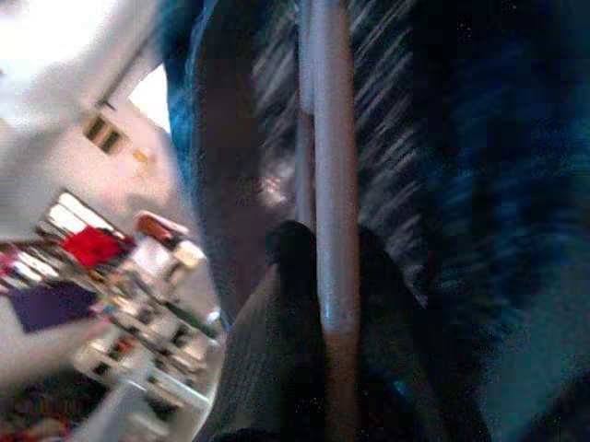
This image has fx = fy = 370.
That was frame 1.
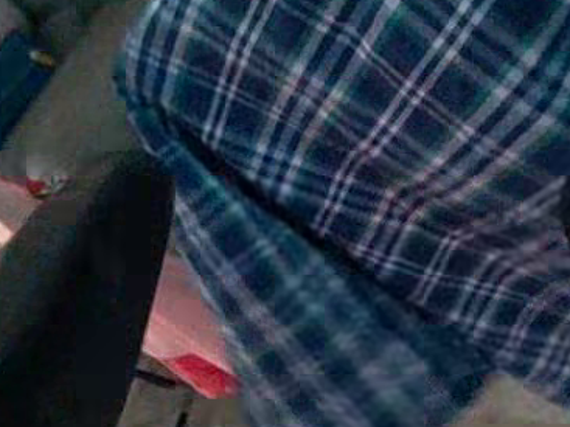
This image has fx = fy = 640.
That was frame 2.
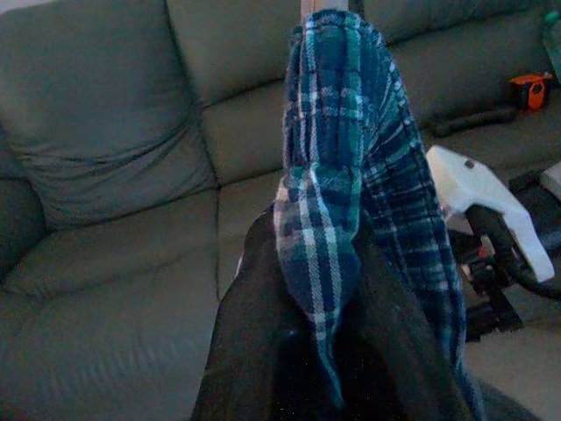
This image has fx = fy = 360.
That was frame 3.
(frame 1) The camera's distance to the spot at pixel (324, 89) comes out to 2.6 inches.
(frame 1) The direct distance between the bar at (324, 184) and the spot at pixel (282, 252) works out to 0.6 inches.
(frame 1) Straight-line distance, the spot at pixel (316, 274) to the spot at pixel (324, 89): 1.3 inches.
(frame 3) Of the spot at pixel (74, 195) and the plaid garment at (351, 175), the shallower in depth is the plaid garment at (351, 175).
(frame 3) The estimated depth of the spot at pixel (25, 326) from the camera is 26.6 inches.
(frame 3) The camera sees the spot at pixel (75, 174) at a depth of 36.8 inches.
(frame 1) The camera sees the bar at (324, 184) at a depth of 2.6 inches.
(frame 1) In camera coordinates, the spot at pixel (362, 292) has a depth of 2.6 inches.
